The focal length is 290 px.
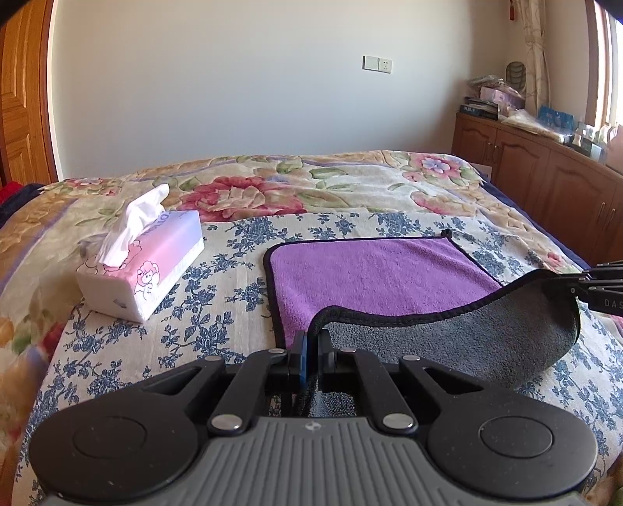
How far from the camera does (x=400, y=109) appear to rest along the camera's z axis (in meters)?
1.315

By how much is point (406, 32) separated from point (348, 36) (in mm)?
321

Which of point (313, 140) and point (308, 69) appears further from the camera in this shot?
point (313, 140)

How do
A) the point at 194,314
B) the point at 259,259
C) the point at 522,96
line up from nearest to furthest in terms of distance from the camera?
the point at 194,314
the point at 259,259
the point at 522,96

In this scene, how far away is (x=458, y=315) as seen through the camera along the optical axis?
205 millimetres

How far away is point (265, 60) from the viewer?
1.068 metres

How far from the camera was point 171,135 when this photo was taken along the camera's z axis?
3.842 feet

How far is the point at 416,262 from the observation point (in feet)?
1.054

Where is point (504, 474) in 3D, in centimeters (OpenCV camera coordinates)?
(3.7, 4.0, 3.6)

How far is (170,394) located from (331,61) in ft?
4.842

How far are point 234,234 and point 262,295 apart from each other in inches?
5.43

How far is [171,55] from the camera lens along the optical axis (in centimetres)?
93.9

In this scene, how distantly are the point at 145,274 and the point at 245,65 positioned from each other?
50.21 inches

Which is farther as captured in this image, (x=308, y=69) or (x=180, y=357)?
(x=308, y=69)

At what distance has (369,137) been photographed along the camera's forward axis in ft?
4.525

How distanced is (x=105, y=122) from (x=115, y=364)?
57.71 inches

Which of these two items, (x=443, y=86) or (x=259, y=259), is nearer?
(x=259, y=259)

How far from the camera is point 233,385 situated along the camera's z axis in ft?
0.243

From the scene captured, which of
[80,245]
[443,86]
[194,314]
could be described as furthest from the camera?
[443,86]

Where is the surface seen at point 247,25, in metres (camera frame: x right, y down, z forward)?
(-0.309, -1.111, 0.945)

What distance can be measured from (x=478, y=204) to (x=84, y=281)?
73.0cm

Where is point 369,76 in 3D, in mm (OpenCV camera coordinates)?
(271, -960, 1190)

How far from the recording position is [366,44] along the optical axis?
42.93 inches
